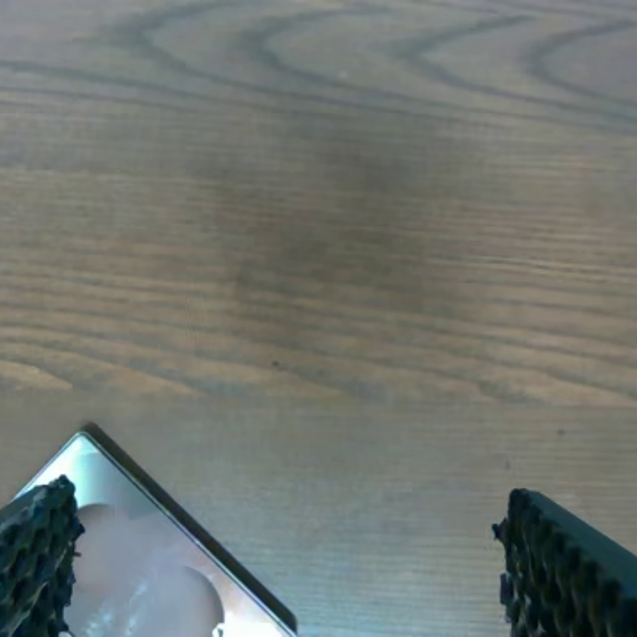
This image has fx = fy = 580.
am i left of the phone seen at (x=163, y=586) no
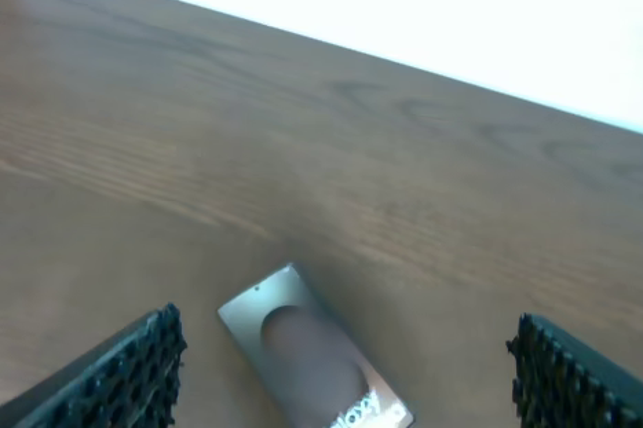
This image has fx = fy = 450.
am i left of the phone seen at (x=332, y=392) no
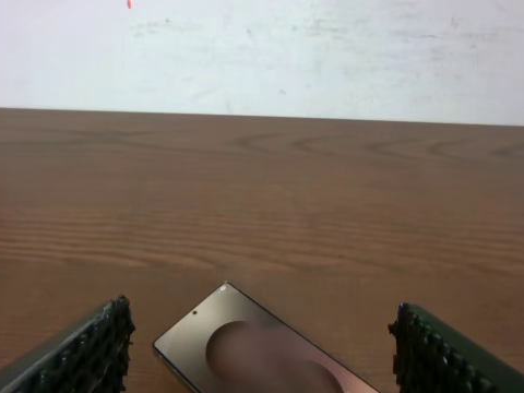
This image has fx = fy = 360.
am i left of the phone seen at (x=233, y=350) no
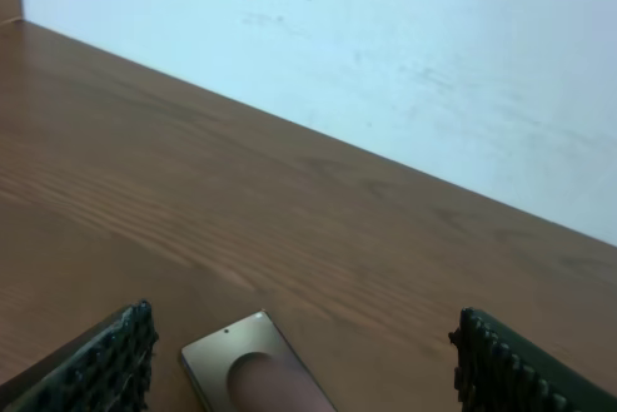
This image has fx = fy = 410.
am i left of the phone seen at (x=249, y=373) no
